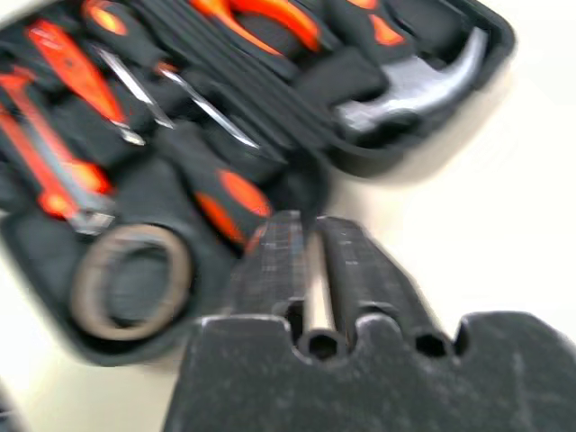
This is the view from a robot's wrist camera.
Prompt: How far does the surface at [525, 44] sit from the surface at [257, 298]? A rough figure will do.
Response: around 0.25 metres

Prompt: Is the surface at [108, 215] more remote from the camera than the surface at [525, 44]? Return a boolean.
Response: false

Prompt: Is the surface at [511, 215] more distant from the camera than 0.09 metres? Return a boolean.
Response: true

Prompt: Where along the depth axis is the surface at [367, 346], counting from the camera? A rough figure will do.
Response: around 0.05 metres

